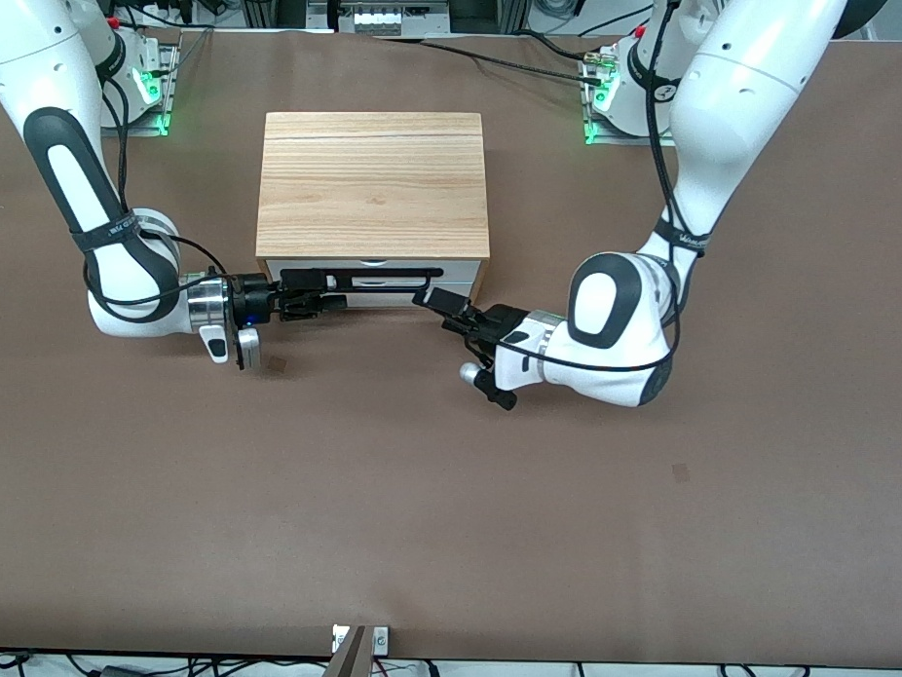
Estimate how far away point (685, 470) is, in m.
1.05
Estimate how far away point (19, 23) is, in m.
0.63
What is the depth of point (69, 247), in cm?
118.7
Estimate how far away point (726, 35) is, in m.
0.62
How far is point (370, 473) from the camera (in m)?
1.05
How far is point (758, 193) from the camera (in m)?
1.22
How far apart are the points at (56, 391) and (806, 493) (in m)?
1.26
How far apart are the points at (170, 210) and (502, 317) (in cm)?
70.2
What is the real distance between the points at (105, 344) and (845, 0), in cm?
110.0
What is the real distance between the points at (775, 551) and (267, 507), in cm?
81.3
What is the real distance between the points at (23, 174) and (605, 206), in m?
1.12
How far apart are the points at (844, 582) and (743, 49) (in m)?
0.85
